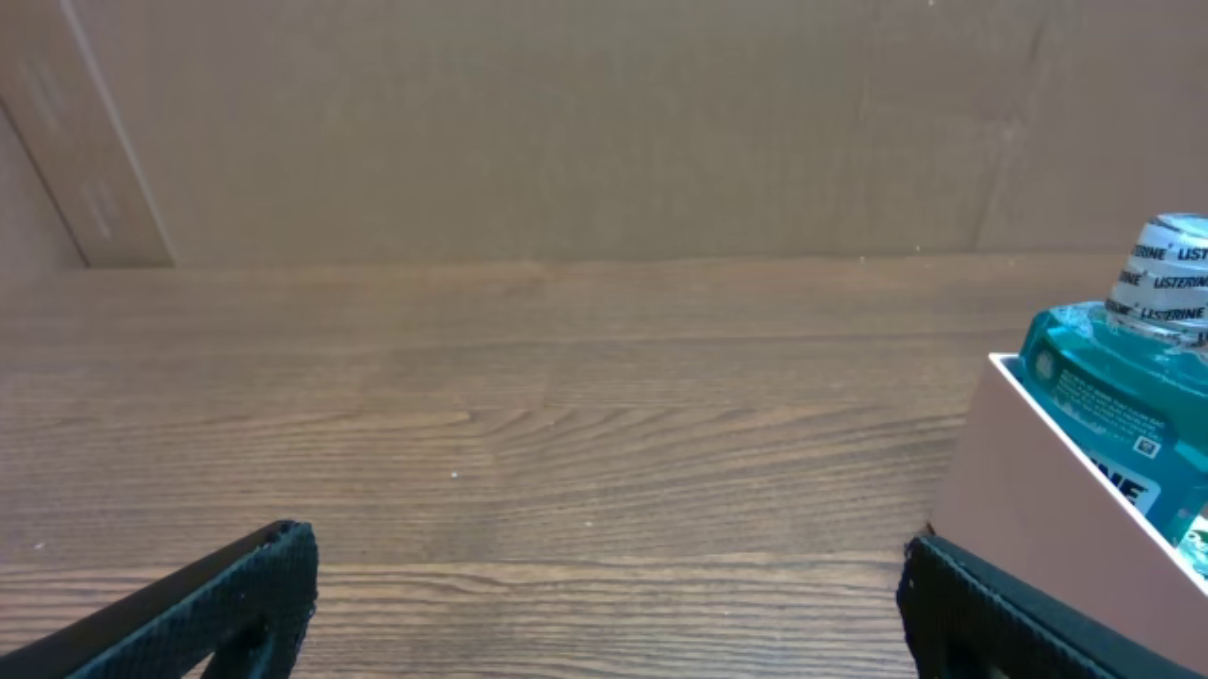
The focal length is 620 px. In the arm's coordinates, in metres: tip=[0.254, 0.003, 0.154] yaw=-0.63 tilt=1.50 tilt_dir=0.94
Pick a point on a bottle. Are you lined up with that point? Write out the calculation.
Bottle: pixel (1108, 368)
Spot straight below the gripper: below the image
Error right in the image ≈ 0.171 m
Error up in the image ≈ 0.108 m
Image right, in the arm's axes = (cos(yaw), sin(yaw)) = (cos(-0.63), sin(-0.63)) = (0.808, -0.589)
Image up, in the arm's axes = (-sin(yaw), cos(yaw)) = (0.589, 0.808)
Move = error right × image right + error up × image up = 0.171 × (0.808, -0.589) + 0.108 × (0.589, 0.808) = (0.202, -0.013) m
Goal = tip + move = (0.254, 0.003) + (0.202, -0.013) = (0.456, -0.010) m
Distance to move = √(0.202² + (-0.013)²) = 0.202 m
Lined up (within 0.02 m)? 0.202 ≥ 0.02, so no
